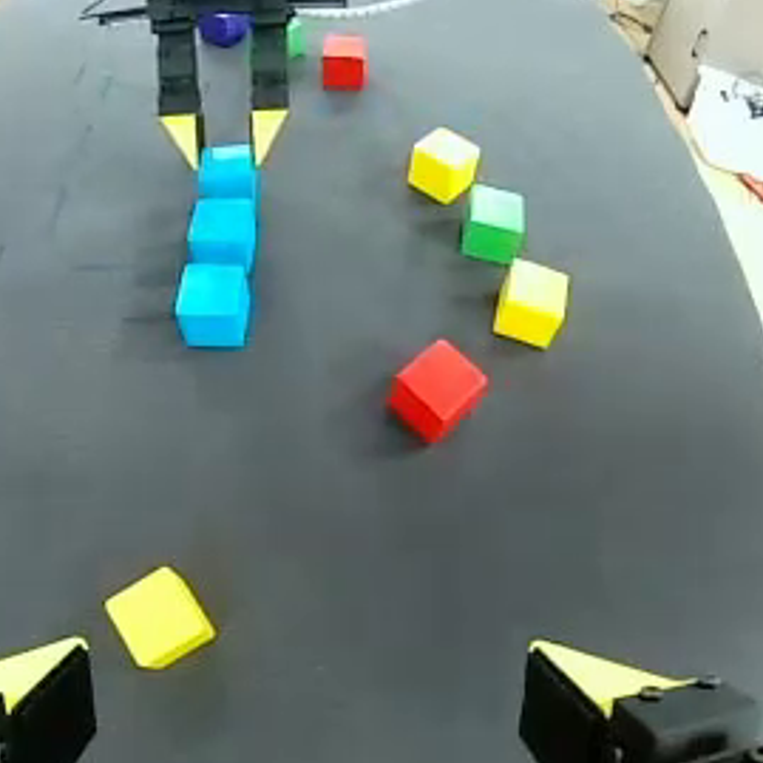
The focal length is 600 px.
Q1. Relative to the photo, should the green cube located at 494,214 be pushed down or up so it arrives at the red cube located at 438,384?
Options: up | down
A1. down

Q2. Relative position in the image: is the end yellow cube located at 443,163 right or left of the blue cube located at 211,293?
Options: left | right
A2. right

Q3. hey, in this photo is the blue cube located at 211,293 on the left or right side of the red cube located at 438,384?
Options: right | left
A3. left

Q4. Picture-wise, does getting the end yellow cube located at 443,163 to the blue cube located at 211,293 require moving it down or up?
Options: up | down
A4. down

